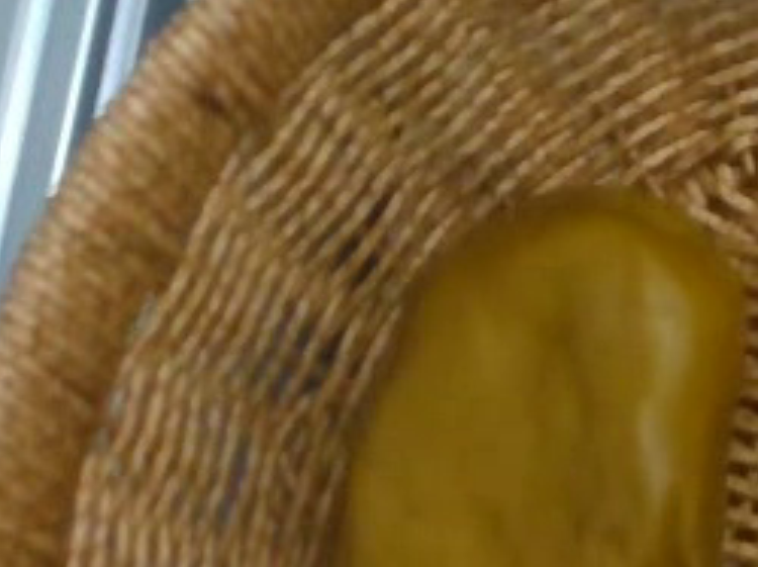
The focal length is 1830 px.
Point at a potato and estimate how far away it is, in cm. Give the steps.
Pixel: (550, 498)
Opposite edges: (349, 476), (721, 529)
Apparent size = sqrt((721 - 349)^2 + (529 - 476)^2) = 376 px
True size: about 5.2 cm
Depth = focal length * true size / apparent size = 1830 * 5.2 / 376 = 25.3 cm
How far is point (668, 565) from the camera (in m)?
0.243
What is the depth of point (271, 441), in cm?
29.5
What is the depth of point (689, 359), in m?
0.248
